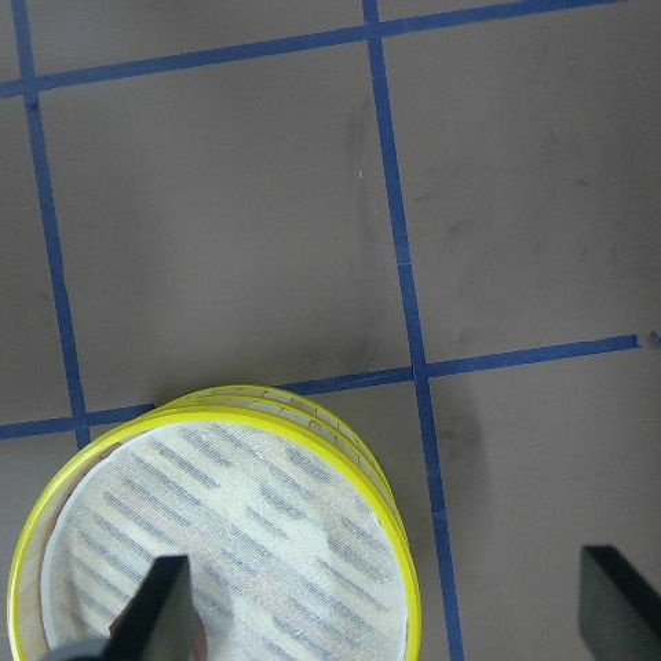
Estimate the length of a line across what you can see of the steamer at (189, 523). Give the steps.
Actual span ≈ 19.9 cm
Edges: (25, 523), (401, 523)
Span in the image = 401 − 25 = 376 px
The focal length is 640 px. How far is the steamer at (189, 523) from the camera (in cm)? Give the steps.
Depth = focal length × actual span ÷ span in the image = 640 × 19.9 ÷ 376 = 33.9 cm
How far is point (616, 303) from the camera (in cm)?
44.6
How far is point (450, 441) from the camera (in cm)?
45.3
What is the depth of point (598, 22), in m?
0.44
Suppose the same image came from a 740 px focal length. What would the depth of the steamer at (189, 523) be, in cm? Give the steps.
Depth = focal length × actual span ÷ span in the image = 740 × 19.9 ÷ 376 = 39.2 cm
